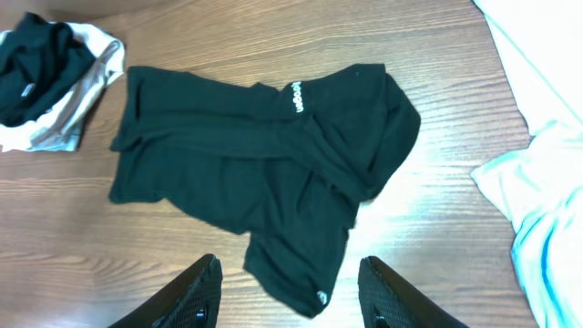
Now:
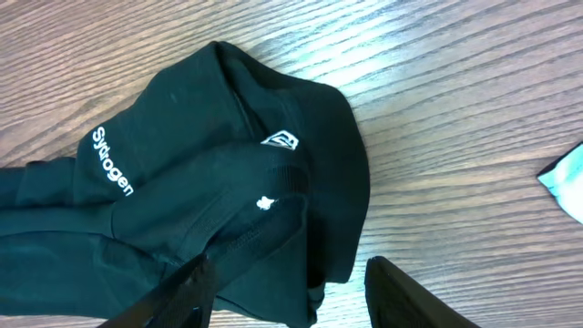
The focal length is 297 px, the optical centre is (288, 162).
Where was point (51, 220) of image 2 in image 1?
[222, 152]
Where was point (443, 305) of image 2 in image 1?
on the gripper
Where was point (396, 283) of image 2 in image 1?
on the gripper
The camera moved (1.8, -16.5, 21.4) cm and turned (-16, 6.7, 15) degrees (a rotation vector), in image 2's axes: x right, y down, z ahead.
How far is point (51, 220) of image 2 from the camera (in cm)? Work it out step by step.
Same point in image 1: (222, 152)
Lens distortion: small
Corrected for the turn = (222, 152) rotated by (16, -6.7, -15) degrees = (169, 89)
Shift in y = 89 − 220 = -131 px
Pixels from centre = 89 − 162 = -73 px
Depth = (focal length × move down − pixels from centre × move ahead) ÷ shift = (297 × (-16.5) − (-73) × 21.4) ÷ (-131) = (-4900.5 − (-1562.2)) ÷ (-131) = -3338.3 ÷ (-131) = 25.5 cm
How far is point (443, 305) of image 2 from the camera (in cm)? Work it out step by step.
Same point in image 1: it moves with the camera, so can't triangulate
Depth by eye ≈ 6.2 cm
